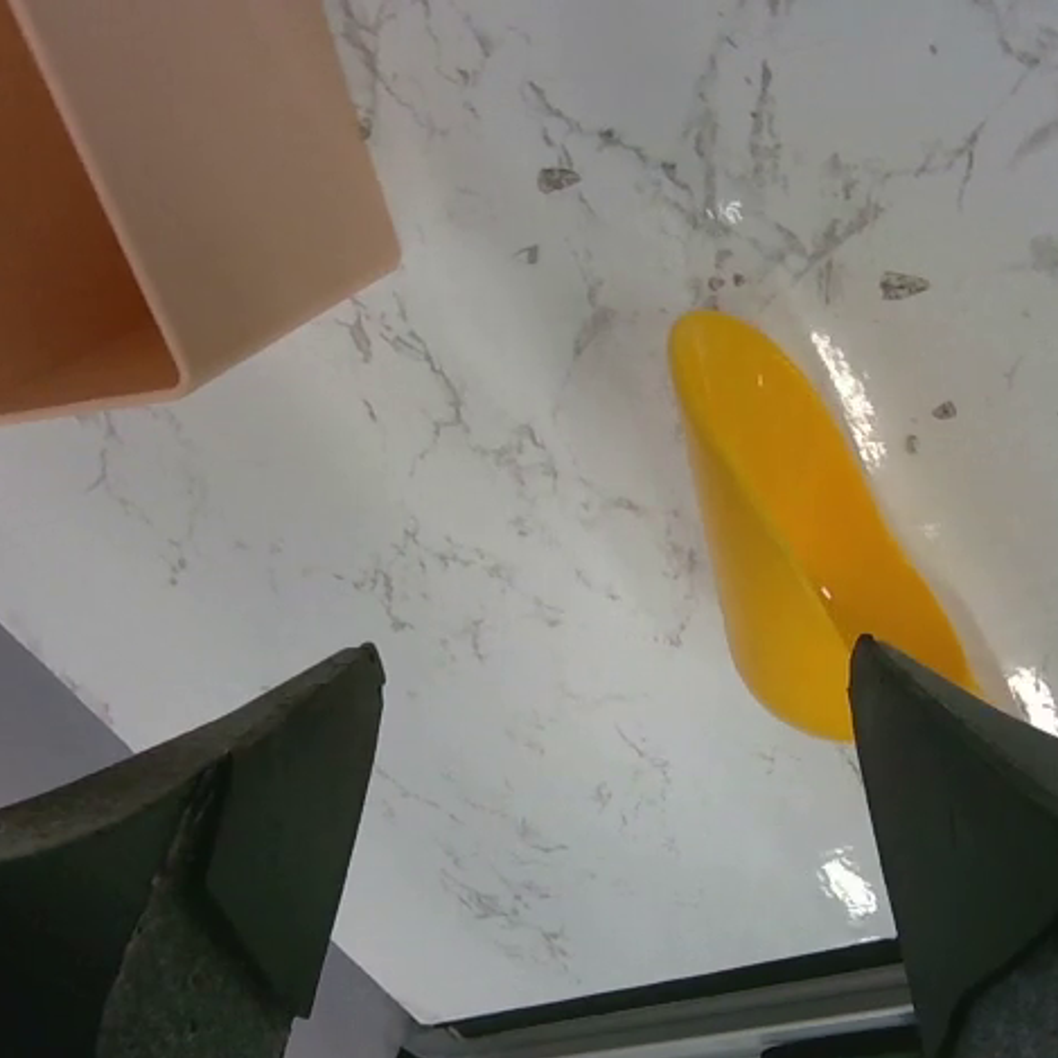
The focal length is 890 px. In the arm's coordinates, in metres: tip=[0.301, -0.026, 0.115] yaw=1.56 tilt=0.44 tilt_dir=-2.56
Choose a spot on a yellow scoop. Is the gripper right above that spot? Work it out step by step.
Yellow scoop: at (786, 558)
Spot straight below the gripper: (713, 430)
Error right in the picture: about 0.025 m
Error up in the picture: about -0.001 m
Picture right, in the arm's axes = (cos(yaw), sin(yaw)) = (cos(1.56), sin(1.56)) = (0.011, 1.000)
Picture up, in the arm's axes = (-sin(yaw), cos(yaw)) = (-1.000, 0.011)
Move = error right * picture right + error up * picture up = 0.025 * (0.011, 1.000) + (-0.001) * (-1.000, 0.011) = (0.001, 0.025) m
New position = tip + move = (0.301, -0.026) + (0.001, 0.025) = (0.302, -0.001) m
Length of the move = sqrt(0.001^2 + 0.025^2) = 0.025 m
Lined up (within 0.02 m)? 0.025 >= 0.02, so no
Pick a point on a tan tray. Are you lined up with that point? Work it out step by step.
Tan tray: at (136, 190)
Spot straight below the gripper: (713, 430)
Error right in the picture: about -0.086 m
Error up in the picture: about 0.070 m
Picture right, in the arm's axes = (cos(yaw), sin(yaw)) = (cos(1.56), sin(1.56)) = (0.011, 1.000)
Picture up, in the arm's axes = (-sin(yaw), cos(yaw)) = (-1.000, 0.011)
Move = error right * picture right + error up * picture up = -0.086 * (0.011, 1.000) + 0.070 * (-1.000, 0.011) = (-0.071, -0.085) m
New position = tip + move = (0.301, -0.026) + (-0.071, -0.085) = (0.230, -0.111) m
Length of the move = sqrt((-0.071)^2 + (-0.085)^2) = 0.111 m
Lined up (within 0.02 m)? 0.111 >= 0.02, so no
